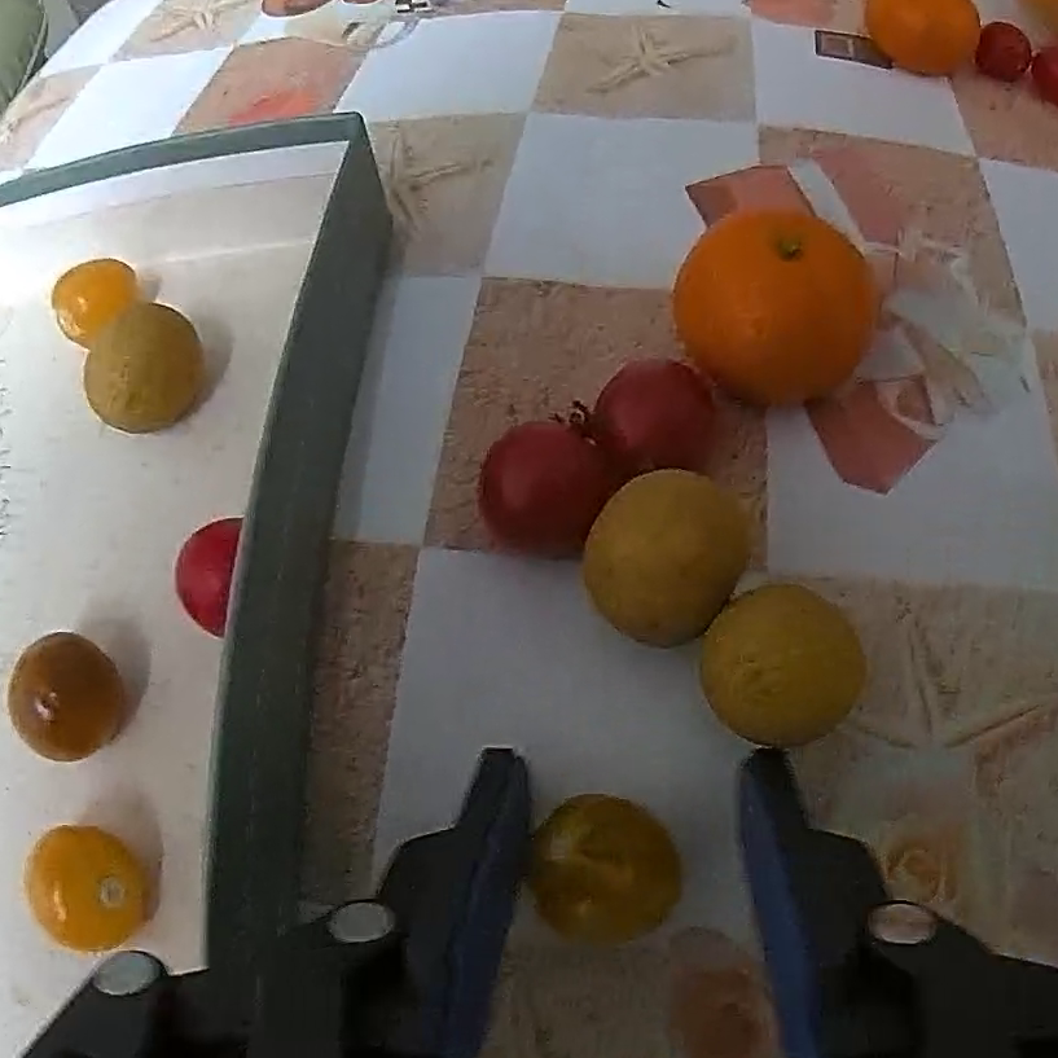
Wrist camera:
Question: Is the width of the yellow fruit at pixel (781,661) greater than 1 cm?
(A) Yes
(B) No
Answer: (A)

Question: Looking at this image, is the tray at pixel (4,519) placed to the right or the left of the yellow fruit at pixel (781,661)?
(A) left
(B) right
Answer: (A)

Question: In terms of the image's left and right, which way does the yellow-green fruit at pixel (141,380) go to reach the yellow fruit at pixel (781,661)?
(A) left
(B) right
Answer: (B)

